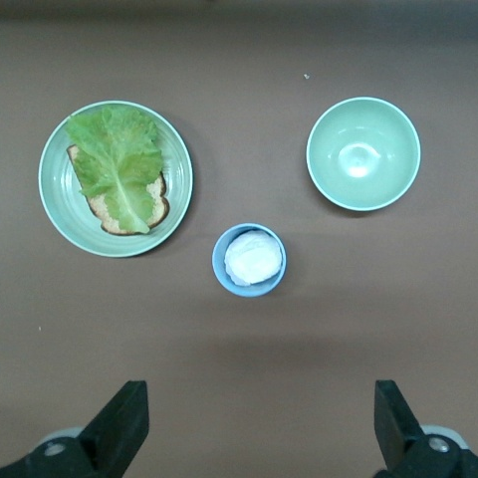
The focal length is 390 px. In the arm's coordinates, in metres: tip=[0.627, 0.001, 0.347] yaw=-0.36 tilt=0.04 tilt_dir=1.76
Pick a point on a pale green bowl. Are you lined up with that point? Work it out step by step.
Pale green bowl: at (363, 151)
Spot straight below the gripper: (284, 274)
Gap right in the picture ≈ 0.105 m
Gap up in the picture ≈ 0.159 m
Picture right, in the arm's axes = (cos(yaw), sin(yaw)) = (cos(-0.36), sin(-0.36)) = (0.936, -0.352)
Picture up, in the arm's axes = (-sin(yaw), cos(yaw)) = (0.352, 0.936)
Move = gap right * picture right + gap up * picture up = 0.105 * (0.936, -0.352) + 0.159 * (0.352, 0.936) = (0.154, 0.112) m
Goal = tip + move = (0.627, 0.001) + (0.154, 0.112) = (0.781, 0.113) m
Distance to move = sqrt(0.154^2 + 0.112^2) = 0.190 m
Lined up (within 0.02 m)? 0.190 >= 0.02, so no
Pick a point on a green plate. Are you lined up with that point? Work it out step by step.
Green plate: at (180, 189)
Spot straight below the gripper: (284, 274)
Gap right in the picture ≈ -0.135 m
Gap up in the picture ≈ 0.116 m
Picture right, in the arm's axes = (cos(yaw), sin(yaw)) = (cos(-0.36), sin(-0.36)) = (0.936, -0.352)
Picture up, in the arm's axes = (-sin(yaw), cos(yaw)) = (0.352, 0.936)
Move = gap right * picture right + gap up * picture up = -0.135 * (0.936, -0.352) + 0.116 * (0.352, 0.936) = (-0.086, 0.156) m
Goal = tip + move = (0.627, 0.001) + (-0.086, 0.156) = (0.541, 0.157) m
Distance to move = sqrt((-0.086)^2 + 0.156^2) = 0.178 m
Lined up (within 0.02 m)? 0.178 >= 0.02, so no
